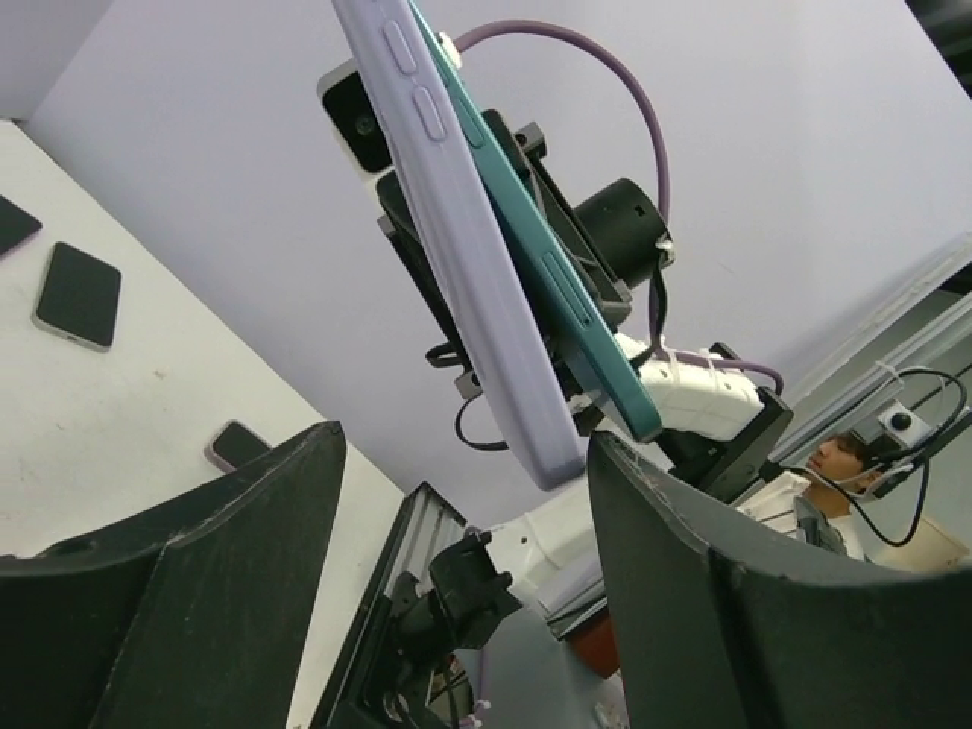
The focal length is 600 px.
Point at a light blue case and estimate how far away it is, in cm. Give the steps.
Location: (467, 251)
Edges: (426, 250), (497, 223)
Apparent span = √((497 - 426)² + (250 - 223)²) = 76 px
Real span ≈ 1.7 cm
Depth = focal length · real span / apparent span = 600 · 1.7 / 76 = 13.4 cm
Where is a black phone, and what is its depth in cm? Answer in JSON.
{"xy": [25, 220], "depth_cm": 62.3}
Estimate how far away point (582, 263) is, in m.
0.233
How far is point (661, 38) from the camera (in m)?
0.762
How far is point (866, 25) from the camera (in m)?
0.760
